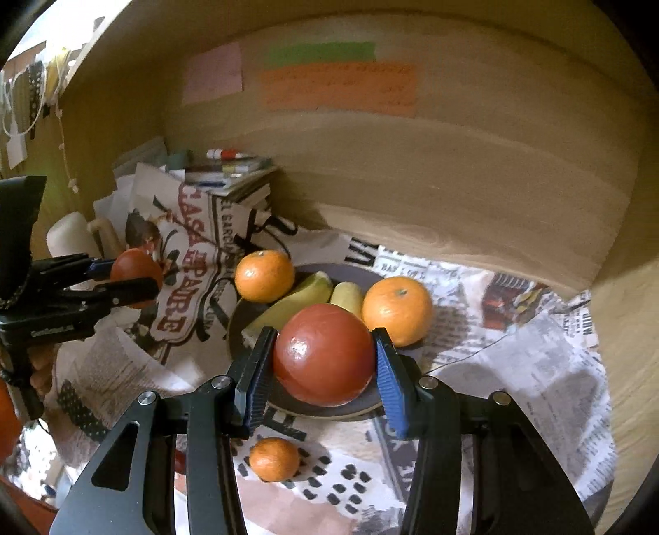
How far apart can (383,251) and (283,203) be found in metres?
0.165

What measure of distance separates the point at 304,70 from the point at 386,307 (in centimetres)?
28.4

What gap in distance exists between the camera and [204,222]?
0.938 feet

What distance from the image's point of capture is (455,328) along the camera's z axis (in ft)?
0.858

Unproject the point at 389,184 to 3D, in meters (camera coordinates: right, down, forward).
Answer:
(0.081, -0.108, 0.288)

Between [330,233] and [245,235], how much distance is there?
0.369ft

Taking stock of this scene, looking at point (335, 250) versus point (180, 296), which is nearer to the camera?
point (180, 296)

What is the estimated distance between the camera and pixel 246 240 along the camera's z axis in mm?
307

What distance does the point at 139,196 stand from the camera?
28.0 centimetres

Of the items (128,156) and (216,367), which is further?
(128,156)

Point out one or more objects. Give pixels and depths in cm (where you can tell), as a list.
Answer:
- cream mug (78, 234)
- back wall (384, 164): 27.6 cm
- plate (309, 407)
- small orange (274, 459): 13.6 cm

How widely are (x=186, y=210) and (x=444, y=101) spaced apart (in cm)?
32.5

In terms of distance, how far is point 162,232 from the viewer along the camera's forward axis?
31.5cm

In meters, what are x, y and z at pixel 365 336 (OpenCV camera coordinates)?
(0.017, 0.027, 0.103)

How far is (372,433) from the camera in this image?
0.174 meters

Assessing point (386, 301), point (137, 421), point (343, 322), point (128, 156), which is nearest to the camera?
point (137, 421)

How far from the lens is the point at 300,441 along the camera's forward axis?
171mm

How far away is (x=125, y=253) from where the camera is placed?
0.521ft
